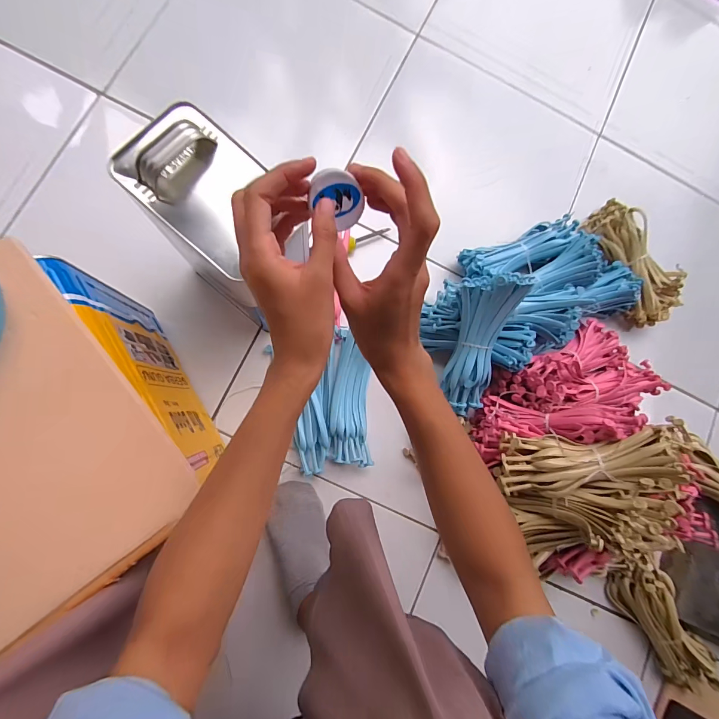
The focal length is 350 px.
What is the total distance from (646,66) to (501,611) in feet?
5.159

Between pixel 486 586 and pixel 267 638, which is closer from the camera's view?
pixel 486 586

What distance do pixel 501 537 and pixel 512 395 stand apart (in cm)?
30.1

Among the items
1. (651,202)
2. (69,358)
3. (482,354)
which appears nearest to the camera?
(69,358)

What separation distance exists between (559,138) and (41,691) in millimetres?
913

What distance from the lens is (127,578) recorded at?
0.910ft

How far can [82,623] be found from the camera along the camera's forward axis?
0.790ft

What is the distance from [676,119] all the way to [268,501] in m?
1.486

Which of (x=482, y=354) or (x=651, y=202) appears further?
(x=651, y=202)

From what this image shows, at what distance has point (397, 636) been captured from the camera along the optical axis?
0.764ft

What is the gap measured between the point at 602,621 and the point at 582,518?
0.277 meters

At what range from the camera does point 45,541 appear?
1.080 ft

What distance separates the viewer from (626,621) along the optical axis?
0.554m

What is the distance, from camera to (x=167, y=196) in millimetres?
333

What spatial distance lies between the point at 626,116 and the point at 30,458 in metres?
1.709

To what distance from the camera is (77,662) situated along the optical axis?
0.227 meters

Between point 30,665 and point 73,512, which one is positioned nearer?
point 30,665

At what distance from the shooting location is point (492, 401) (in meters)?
0.533

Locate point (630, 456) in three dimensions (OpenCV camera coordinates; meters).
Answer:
(0.327, 0.117, 0.428)

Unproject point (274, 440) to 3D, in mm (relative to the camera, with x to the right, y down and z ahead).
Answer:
(-59, 56, 246)

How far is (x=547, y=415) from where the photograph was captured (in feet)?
1.631

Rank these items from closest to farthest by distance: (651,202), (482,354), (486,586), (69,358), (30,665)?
(30,665) → (486,586) → (69,358) → (482,354) → (651,202)

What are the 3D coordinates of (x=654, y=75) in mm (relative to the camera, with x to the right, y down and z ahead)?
(892, -857, 1080)
